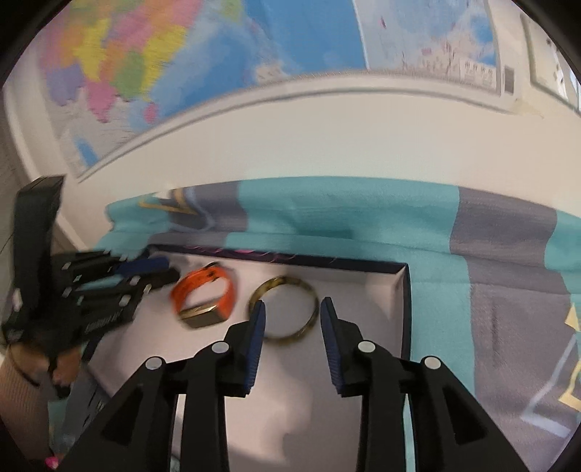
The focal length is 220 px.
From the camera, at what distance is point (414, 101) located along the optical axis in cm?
14.2

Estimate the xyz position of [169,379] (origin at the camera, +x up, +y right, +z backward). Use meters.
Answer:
(-0.046, -0.044, -0.061)

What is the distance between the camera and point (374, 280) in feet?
0.565

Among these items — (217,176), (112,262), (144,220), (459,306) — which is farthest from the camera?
(144,220)

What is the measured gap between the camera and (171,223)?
0.350 meters

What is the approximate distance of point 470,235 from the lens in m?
0.188

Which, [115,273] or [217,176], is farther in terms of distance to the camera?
[217,176]

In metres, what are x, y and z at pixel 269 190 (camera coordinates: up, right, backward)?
(0.071, -0.026, -0.251)

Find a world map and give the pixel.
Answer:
[145,54]

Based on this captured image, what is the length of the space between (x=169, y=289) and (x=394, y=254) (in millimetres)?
241

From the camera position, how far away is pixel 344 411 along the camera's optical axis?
118 mm

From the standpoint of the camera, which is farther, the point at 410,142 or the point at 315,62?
the point at 410,142

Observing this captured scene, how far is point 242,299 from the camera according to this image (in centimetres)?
19.7

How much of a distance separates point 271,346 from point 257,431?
7.0cm

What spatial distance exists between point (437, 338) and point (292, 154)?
8.81 inches

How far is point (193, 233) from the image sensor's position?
0.282 metres

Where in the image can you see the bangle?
(285, 312)

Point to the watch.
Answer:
[206,297]

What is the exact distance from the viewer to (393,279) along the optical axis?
165 mm

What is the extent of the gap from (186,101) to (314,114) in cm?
15.8
